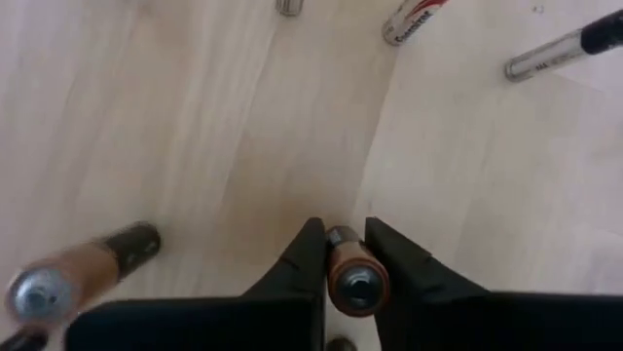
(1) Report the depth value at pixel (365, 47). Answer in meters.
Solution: 0.108 meters
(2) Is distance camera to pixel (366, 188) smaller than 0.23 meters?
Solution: yes
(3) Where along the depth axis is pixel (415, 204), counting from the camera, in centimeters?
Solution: 11.1 centimeters
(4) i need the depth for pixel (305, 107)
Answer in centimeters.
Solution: 10.5 centimeters
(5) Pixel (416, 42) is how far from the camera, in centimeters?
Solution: 11.1 centimeters
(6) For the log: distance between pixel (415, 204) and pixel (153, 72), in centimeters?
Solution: 9.7 centimeters
